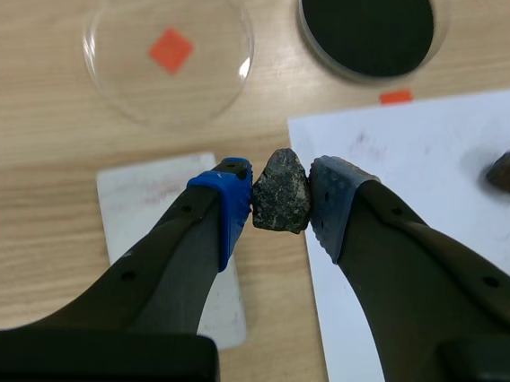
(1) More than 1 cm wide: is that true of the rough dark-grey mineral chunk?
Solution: Yep
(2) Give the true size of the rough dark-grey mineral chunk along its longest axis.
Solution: Roughly 3.1 cm.
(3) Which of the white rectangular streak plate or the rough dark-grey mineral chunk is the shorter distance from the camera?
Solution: The rough dark-grey mineral chunk is the nearer one.
